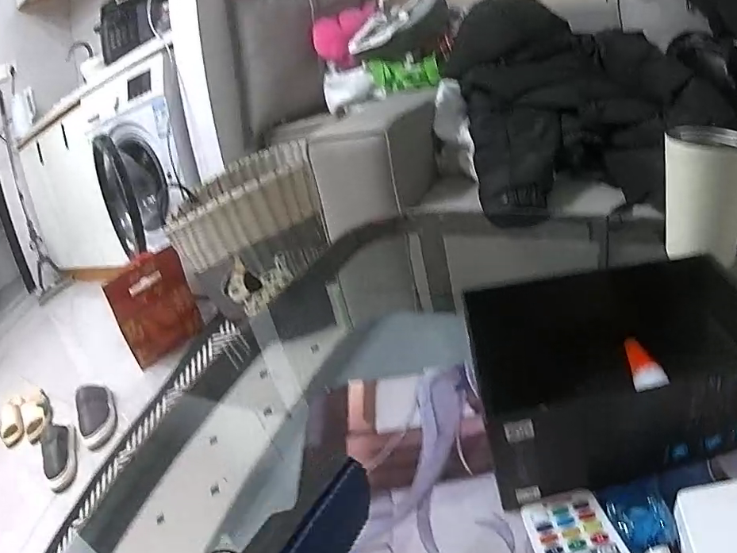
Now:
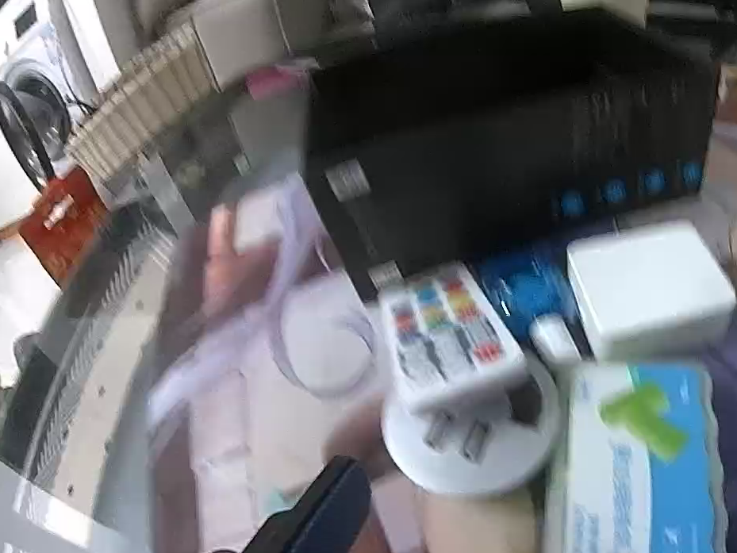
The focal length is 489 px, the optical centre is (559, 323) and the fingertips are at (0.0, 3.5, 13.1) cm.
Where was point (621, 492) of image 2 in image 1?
out of view
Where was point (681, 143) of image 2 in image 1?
out of view
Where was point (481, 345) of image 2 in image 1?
out of view
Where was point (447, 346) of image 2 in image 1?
out of view
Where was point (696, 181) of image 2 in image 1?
out of view
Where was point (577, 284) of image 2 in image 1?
[681, 522]
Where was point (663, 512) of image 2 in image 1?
out of view
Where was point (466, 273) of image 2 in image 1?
[595, 503]
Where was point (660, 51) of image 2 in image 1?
out of view
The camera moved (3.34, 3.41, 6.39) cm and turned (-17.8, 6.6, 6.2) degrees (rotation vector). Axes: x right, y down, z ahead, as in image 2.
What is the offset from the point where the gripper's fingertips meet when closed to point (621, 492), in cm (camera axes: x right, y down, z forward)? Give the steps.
In image 1: out of view, so can't triangulate
Estimated depth ≈ 13.7 cm
Right of the camera ≈ 1.8 cm
Down from the camera ≈ 5.0 cm
From the fingertips = (right, down, depth) - fingertips = (1.8, 5.0, 13.7) - (0.0, 3.5, 13.1) = (1.8, 1.5, 0.6) cm
Would the fingertips close on that exact spot? maybe
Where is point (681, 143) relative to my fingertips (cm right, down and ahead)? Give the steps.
In image 1: out of view, so can't triangulate
Estimated depth ≈ 20.9 cm
Right of the camera ≈ 5.6 cm
Down from the camera ≈ -8.3 cm
From the fingertips = (right, down, depth) - fingertips = (5.6, -8.3, 20.9) - (0.0, 3.5, 13.1) = (5.6, -11.8, 7.8) cm
Would the fingertips close on that exact spot? no
